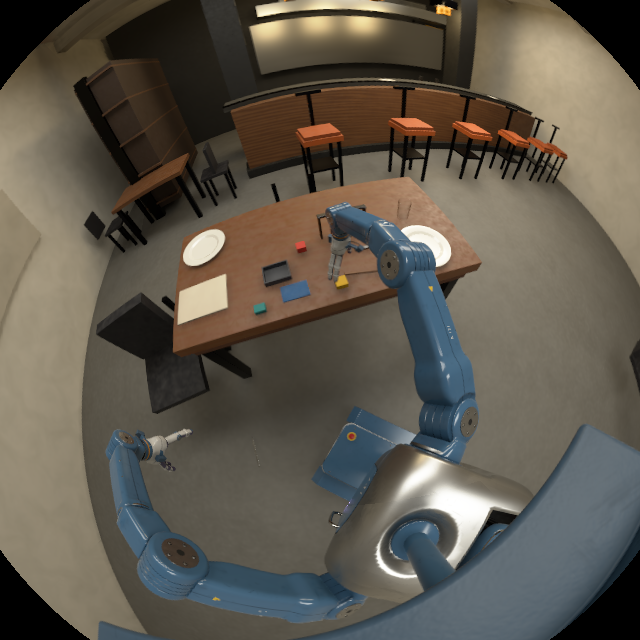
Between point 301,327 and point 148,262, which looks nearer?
point 301,327

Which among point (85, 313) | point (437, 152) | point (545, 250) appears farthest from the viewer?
point (437, 152)

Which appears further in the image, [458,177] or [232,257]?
[458,177]

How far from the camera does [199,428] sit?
4.939 ft

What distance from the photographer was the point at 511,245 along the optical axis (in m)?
1.93

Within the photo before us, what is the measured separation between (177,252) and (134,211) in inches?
96.25

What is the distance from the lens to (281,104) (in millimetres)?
2082

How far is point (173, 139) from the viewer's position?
2520mm

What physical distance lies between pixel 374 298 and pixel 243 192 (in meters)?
2.69

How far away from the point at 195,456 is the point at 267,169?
3.48 meters

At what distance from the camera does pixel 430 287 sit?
0.40 m

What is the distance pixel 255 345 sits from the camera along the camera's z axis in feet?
5.77

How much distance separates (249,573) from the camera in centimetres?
21.1

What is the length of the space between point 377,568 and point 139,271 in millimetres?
3382

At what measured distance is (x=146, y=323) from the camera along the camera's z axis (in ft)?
3.49

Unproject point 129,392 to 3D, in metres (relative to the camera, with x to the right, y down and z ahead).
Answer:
(-1.818, 0.692, 1.680)

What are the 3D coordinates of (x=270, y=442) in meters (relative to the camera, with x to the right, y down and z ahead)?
(-0.333, 0.825, 1.431)

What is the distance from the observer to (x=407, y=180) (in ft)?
4.29

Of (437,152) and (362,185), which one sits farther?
(437,152)

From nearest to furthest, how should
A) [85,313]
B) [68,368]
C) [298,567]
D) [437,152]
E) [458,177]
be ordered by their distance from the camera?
[298,567]
[68,368]
[85,313]
[458,177]
[437,152]

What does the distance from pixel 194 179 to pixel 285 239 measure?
259.0 centimetres

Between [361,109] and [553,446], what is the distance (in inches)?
170.74

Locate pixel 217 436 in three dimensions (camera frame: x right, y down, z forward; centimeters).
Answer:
(-74.4, 84.6, 147.2)
